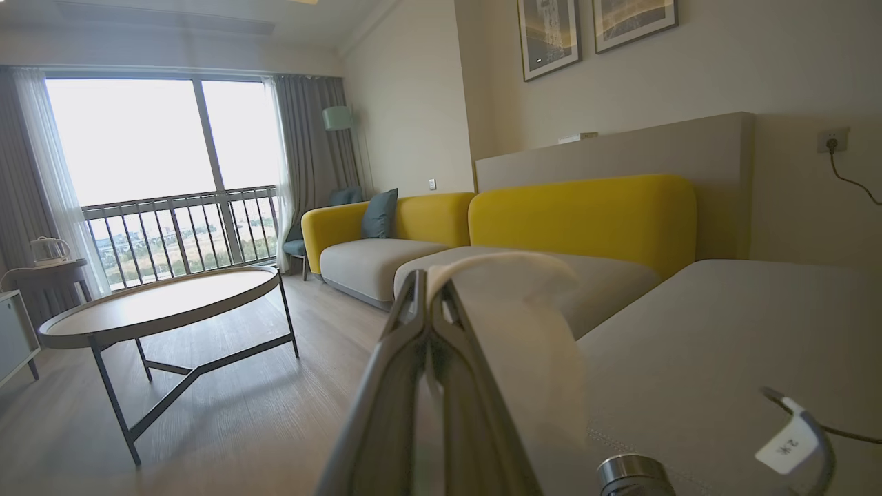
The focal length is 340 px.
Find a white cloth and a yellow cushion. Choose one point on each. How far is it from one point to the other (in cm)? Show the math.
White cloth: pixel (65, 211), depth ≈ 236.3 cm
Yellow cushion: pixel (620, 218), depth ≈ 131.8 cm
Difference across the image ≈ 346.2 cm
Depth difference = 236.3 − 131.8 = 104.5 cm
Straight-line distance = √(difference across the image² + depth difference²) = √(346.2² + 104.5²) = 361.6 cm
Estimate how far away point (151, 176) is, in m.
2.757
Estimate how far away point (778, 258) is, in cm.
133.4
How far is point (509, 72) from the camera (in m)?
2.266
